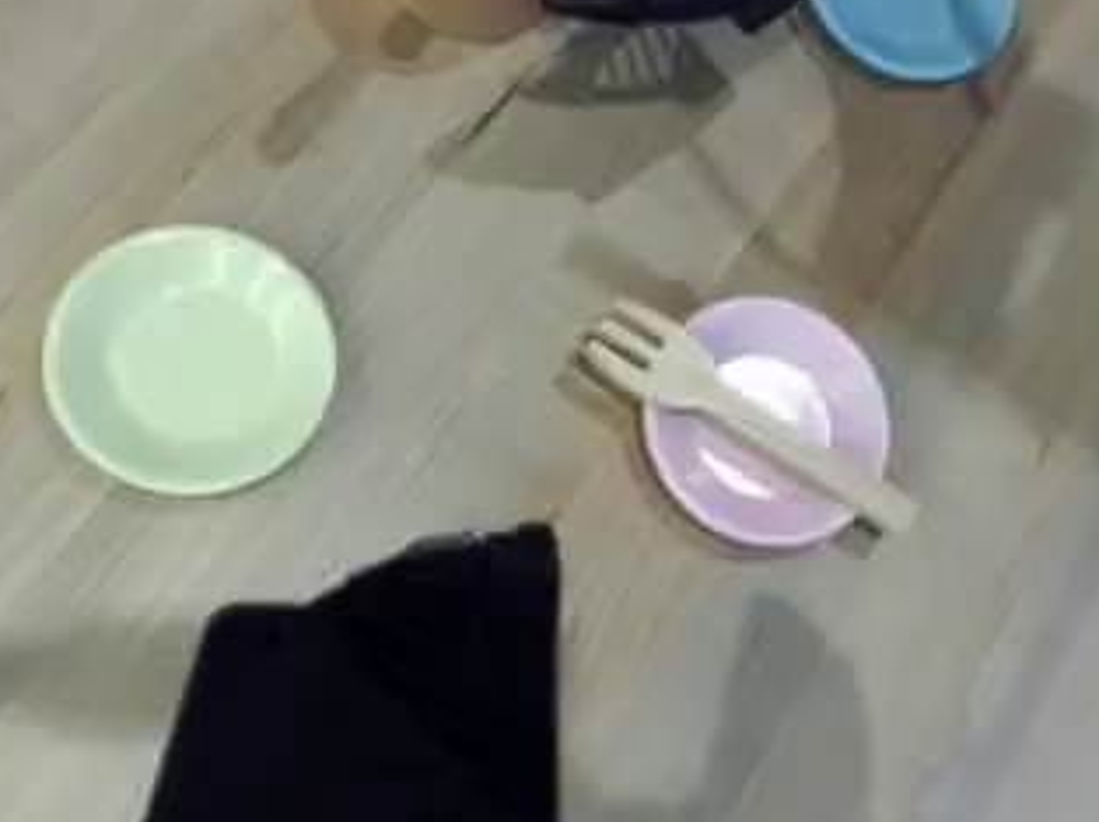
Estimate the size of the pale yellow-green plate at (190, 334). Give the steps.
Actual size ≈ 7.9 cm
Opposite edges: (43, 362), (334, 362)
Size in the image = 334 - 43 = 291 px
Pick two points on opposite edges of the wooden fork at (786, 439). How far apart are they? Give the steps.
Actual size ≈ 11.2 cm
Opposite edges: (598, 326), (916, 517)
Size in the image = √((916 - 598)² + (517 - 326)²) = 371 px
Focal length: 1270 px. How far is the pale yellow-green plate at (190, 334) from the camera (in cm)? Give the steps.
Depth = focal length × actual size / size in the image = 1270 × 7.9 / 291 = 34.5 cm
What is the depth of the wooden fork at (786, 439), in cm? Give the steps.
Depth = focal length × actual size / size in the image = 1270 × 11.2 / 371 = 38.3 cm
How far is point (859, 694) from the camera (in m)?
0.389
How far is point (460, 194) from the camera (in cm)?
39.8
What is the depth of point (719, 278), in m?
0.410
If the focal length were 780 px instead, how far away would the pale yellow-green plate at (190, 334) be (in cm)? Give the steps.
Depth = focal length × actual size / size in the image = 780 × 7.9 / 291 = 21.2 cm
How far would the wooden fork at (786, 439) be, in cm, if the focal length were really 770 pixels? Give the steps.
Depth = focal length × actual size / size in the image = 770 × 11.2 / 371 = 23.2 cm
